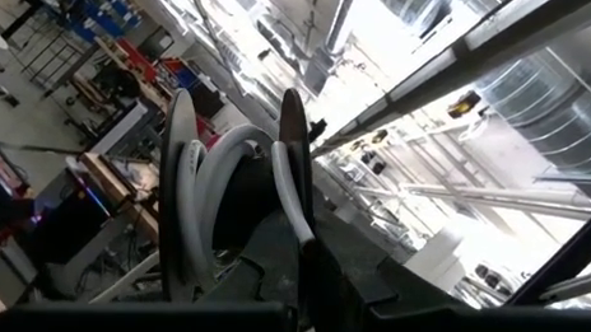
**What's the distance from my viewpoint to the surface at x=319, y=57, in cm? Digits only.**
486.5

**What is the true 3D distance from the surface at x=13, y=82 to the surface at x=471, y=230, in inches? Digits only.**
211.0

